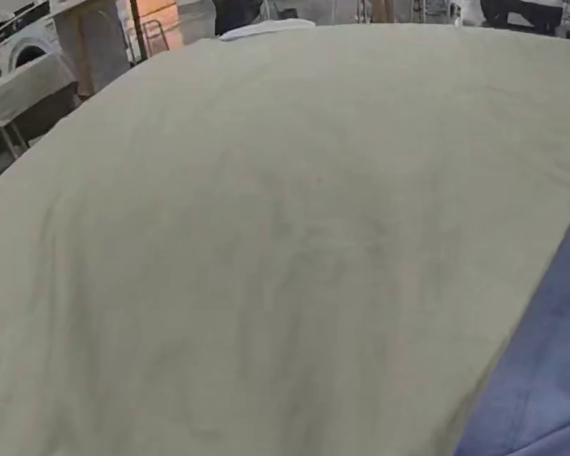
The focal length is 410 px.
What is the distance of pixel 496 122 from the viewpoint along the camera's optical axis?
1.311 ft

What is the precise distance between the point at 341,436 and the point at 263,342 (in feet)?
0.248

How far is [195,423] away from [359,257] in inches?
5.75

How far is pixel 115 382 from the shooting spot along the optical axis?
0.237 metres

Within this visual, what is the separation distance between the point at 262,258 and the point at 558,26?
3783 mm

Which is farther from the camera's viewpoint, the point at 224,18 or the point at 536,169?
the point at 224,18

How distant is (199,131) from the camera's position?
1.700 feet

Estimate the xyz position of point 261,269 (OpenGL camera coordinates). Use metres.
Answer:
(-0.016, -0.027, -0.283)

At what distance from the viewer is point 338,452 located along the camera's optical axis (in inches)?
6.66

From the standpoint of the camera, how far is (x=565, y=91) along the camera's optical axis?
0.466 meters

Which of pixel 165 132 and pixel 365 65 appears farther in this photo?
pixel 365 65

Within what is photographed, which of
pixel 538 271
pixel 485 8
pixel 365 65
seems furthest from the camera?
pixel 485 8

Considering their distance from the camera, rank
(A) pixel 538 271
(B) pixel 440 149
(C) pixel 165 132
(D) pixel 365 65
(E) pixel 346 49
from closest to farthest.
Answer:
(A) pixel 538 271, (B) pixel 440 149, (C) pixel 165 132, (D) pixel 365 65, (E) pixel 346 49

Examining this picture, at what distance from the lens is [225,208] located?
0.355 meters

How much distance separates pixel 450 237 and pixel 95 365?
25.8cm

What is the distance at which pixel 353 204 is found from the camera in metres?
0.320

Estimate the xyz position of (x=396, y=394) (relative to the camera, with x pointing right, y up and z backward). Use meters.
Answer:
(0.053, -0.082, -0.185)

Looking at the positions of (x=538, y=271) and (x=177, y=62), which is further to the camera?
(x=177, y=62)

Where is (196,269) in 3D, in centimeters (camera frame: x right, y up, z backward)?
(-6.6, -2.7, -30.0)

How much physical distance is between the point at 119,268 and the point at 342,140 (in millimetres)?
240

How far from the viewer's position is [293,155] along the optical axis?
0.405 m

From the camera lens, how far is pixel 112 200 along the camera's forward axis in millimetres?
428

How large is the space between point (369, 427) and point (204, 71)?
2.486 ft
